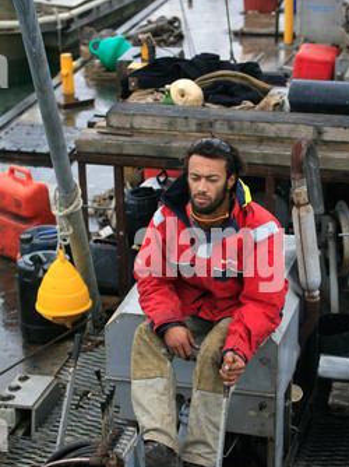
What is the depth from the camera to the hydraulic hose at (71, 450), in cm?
409.4
